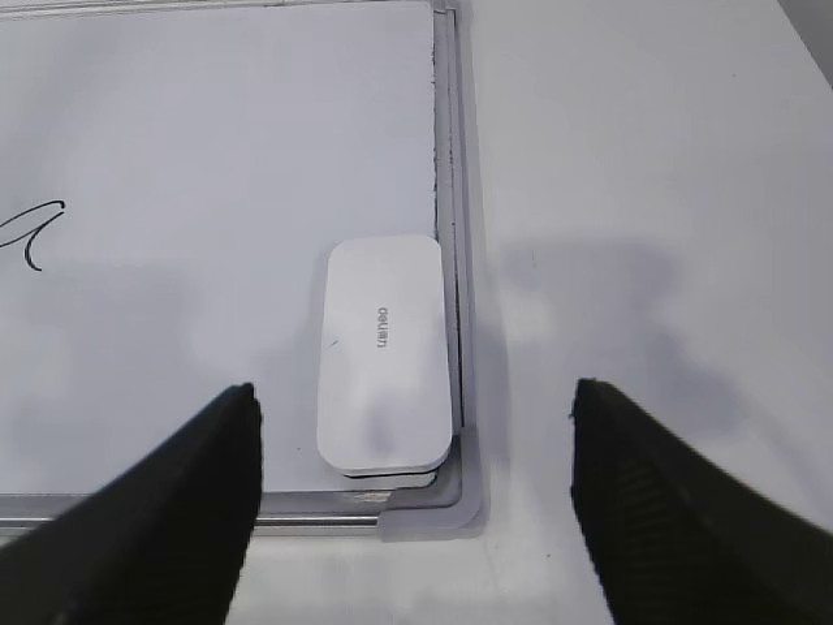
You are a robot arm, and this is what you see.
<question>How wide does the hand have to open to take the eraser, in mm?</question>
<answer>about 60 millimetres</answer>
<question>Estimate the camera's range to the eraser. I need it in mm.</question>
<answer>about 297 millimetres</answer>
